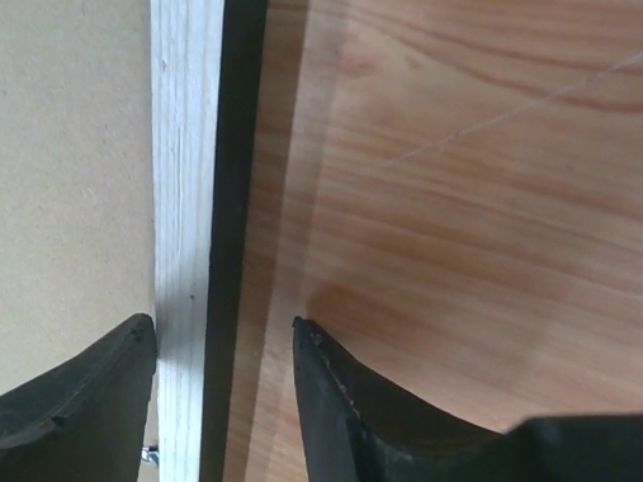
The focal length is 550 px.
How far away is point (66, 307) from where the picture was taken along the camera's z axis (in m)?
0.176

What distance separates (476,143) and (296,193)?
1.62 inches

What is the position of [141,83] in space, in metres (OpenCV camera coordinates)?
(-0.042, -0.037, 0.124)

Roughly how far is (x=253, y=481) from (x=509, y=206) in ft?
0.444

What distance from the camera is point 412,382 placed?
0.147 metres

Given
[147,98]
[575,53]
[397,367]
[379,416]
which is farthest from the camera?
[397,367]

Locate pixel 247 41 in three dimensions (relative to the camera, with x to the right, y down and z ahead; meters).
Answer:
(-0.015, -0.041, 0.112)

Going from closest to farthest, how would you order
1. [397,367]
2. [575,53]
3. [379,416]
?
[379,416]
[575,53]
[397,367]

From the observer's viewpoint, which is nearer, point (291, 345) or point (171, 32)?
point (171, 32)

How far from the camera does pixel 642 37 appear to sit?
9.7 cm

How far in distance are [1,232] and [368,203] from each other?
4.91 inches

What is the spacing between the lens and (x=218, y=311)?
0.145m

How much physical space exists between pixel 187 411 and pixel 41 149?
8.9 centimetres

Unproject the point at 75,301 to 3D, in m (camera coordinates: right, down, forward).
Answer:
(-0.083, 0.020, 0.174)

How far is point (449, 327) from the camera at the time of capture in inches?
5.33

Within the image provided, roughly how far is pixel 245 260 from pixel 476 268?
0.188 ft

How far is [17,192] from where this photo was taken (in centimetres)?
15.7

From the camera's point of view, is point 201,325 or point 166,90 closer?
point 166,90

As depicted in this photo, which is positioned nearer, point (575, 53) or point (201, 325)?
point (575, 53)

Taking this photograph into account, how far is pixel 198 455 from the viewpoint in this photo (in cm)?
17.3

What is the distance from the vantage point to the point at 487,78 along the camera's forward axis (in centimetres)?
10.7

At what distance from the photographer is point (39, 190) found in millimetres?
153

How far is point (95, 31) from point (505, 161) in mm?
95
